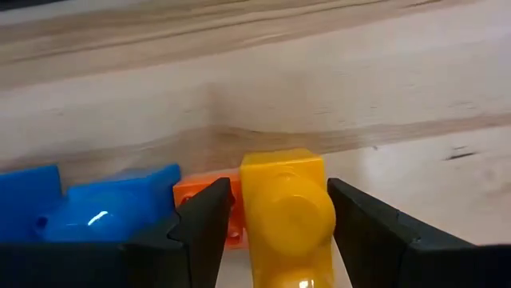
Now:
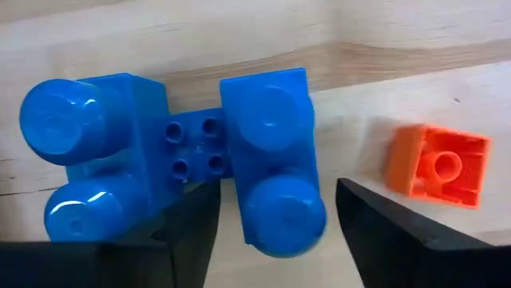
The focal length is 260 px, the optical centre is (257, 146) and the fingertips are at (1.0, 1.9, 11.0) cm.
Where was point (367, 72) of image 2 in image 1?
[250, 154]
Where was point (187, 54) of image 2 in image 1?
[73, 138]
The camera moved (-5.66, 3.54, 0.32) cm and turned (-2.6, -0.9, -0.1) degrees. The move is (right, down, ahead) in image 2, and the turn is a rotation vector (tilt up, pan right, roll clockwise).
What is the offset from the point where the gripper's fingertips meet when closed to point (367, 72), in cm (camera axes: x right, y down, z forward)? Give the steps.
In image 1: (250, 154)
Lens distortion: small
With the camera's turn undone = (250, 154) rotated by (2.6, 0.9, 0.1) degrees = (254, 142)
Parallax in x = 254 - 367 = -113 px
Pixels from centre = 254 - 257 = -3 px
Depth = (focal length * move right - pixels from centre * move ahead) / parallax = (260 * (-5.66) - (-3) * 0.32) / (-113) = (-1471.6 - (-0.96)) / (-113) = -1470.64 / (-113) = 13.0 cm
Right of the camera = (x - centre x) * depth / focal length = (367 - 257) * 13.0 / 260 = 5.5 cm
Down from the camera = (y - centre y) * depth / focal length = (72 - 146) * 13.0 / 260 = -3.7 cm
From the fingertips = (right, down, depth) - fingertips = (5.5, -3.7, 13.0) - (1.0, 1.9, 11.0) = (4.5, -5.6, 2.0) cm
Between the fingers? no
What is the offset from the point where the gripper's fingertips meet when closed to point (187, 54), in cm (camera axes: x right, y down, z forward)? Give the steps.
In image 1: (73, 138)
Lens distortion: small
With the camera's turn undone = (73, 138) rotated by (2.6, 0.9, 0.1) degrees = (79, 126)
Parallax in x = 79 - 187 = -108 px
Pixels from centre = 79 - 257 = -178 px
Depth = (focal length * move right - pixels from centre * move ahead) / parallax = (260 * (-5.66) - (-178) * 0.32) / (-108) = (-1471.6 - (-56.96)) / (-108) = -1414.64 / (-108) = 13.1 cm
Right of the camera = (x - centre x) * depth / focal length = (187 - 257) * 13.1 / 260 = -3.5 cm
Down from the camera = (y - centre y) * depth / focal length = (54 - 146) * 13.1 / 260 = -4.6 cm
From the fingertips = (right, down, depth) - fingertips = (-3.5, -4.6, 13.1) - (1.0, 1.9, 11.0) = (-4.5, -6.5, 2.1) cm
Between the fingers? no
